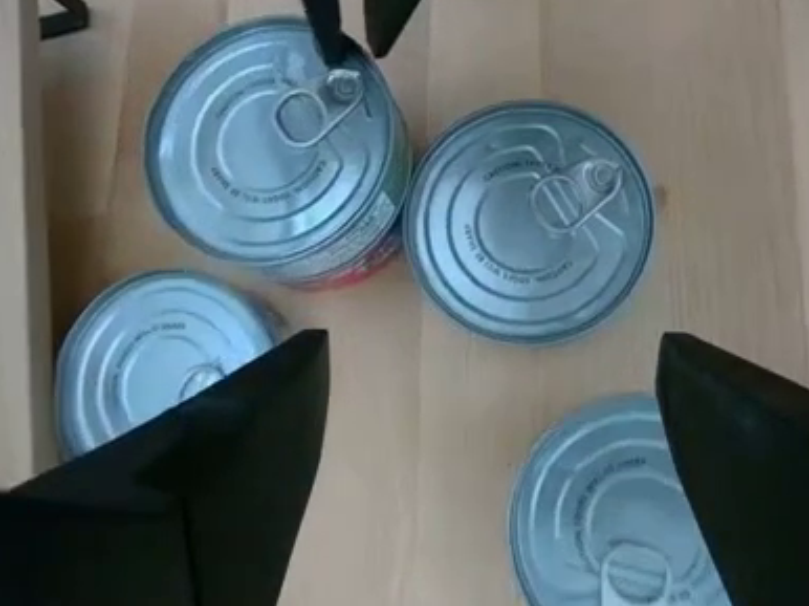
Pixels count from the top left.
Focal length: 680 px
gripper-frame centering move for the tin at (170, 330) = 4.3 inches to the left, 2.4 inches down
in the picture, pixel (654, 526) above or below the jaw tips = below
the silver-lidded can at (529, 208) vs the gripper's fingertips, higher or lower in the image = higher
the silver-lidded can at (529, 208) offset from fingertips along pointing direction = 5.1 inches
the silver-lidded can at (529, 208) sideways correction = 0.9 inches to the right
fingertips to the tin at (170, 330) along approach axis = 5.0 inches
